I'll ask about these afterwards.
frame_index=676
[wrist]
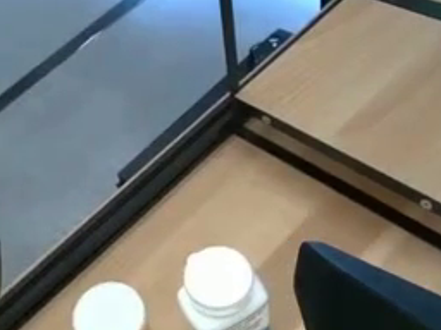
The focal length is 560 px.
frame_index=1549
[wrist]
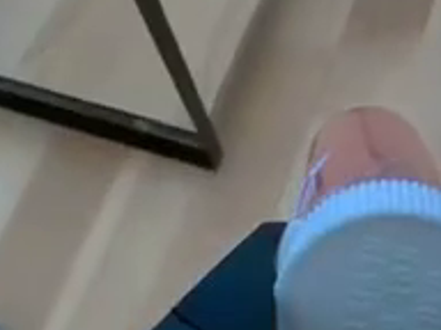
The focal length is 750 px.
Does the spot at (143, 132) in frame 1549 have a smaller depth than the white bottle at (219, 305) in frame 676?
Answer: no
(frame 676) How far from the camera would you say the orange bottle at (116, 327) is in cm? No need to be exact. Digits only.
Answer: 32
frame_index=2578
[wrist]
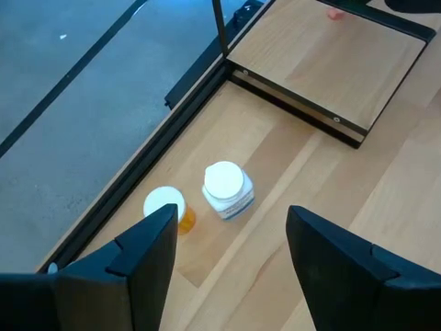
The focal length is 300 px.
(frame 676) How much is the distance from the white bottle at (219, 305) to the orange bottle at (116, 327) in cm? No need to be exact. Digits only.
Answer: 6
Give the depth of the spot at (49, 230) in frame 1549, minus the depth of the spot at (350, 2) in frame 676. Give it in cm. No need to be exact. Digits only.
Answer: -10
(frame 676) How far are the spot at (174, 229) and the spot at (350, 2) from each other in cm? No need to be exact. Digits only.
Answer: 26
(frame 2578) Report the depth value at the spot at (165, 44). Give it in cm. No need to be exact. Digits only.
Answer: 162
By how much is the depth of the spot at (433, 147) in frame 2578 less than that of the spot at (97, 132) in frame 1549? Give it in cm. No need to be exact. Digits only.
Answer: 8
